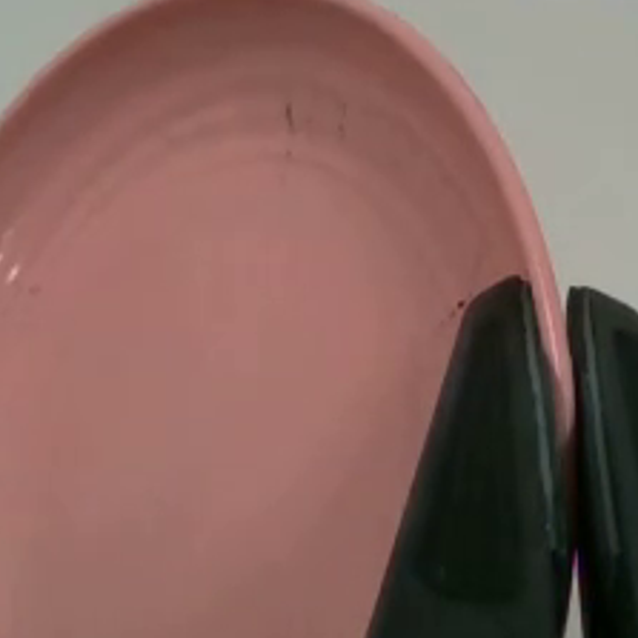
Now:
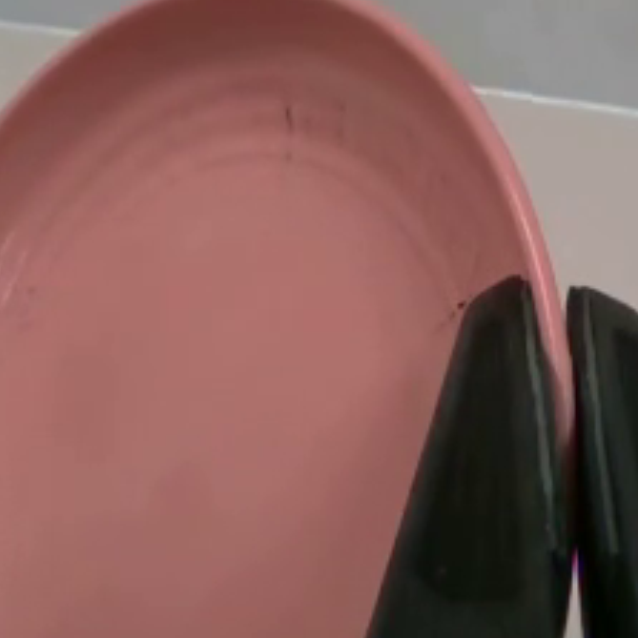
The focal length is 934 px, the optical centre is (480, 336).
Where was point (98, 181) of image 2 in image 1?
moved
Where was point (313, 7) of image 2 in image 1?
moved
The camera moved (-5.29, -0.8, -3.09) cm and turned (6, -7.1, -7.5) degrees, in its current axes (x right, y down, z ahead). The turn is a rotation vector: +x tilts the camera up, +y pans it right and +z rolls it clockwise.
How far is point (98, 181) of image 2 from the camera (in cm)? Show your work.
Same point in image 1: it moved, so can't triangulate
Estimated depth ≈ 19.1 cm
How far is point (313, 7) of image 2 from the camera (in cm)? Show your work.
Same point in image 1: it moved, so can't triangulate
Estimated depth ≈ 15.5 cm
